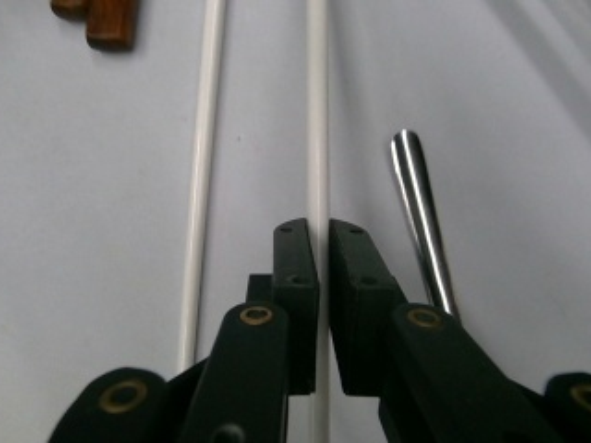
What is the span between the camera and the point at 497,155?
135 mm

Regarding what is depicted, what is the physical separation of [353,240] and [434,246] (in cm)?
5.2

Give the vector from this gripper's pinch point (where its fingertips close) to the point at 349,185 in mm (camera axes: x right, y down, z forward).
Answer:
(15, -19, 24)

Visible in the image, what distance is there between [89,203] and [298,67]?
9.0 centimetres

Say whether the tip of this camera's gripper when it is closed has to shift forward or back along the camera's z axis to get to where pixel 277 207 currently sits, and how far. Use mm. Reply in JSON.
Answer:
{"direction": "forward", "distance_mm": 25}

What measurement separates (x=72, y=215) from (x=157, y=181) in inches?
1.33

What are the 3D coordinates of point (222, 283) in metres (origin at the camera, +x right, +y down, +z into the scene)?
(-0.025, 0.021, 0.135)

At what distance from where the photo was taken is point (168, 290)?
13.5 centimetres

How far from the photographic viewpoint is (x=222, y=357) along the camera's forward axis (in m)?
0.060

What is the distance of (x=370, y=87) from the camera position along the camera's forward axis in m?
0.141

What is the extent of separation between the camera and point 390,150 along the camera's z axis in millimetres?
138

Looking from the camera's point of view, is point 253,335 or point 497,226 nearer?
point 253,335

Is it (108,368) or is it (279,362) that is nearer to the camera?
(279,362)

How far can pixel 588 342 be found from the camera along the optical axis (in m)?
0.126

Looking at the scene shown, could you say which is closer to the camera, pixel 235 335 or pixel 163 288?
pixel 235 335

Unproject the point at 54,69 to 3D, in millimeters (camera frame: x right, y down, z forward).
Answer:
(-94, -59, 151)

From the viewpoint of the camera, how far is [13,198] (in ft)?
0.473

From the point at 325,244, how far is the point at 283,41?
8.7 cm

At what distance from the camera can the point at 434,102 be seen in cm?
13.9

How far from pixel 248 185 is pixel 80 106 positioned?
7.3 centimetres

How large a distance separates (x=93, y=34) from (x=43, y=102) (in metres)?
0.034

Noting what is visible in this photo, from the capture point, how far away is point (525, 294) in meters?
0.128

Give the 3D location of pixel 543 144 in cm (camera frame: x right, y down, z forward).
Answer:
(8.1, -2.5, 13.5)

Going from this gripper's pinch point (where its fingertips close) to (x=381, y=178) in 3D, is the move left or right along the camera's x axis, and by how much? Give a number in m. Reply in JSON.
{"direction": "right", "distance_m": 0.025}

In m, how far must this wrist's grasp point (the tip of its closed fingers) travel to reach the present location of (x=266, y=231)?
0.027
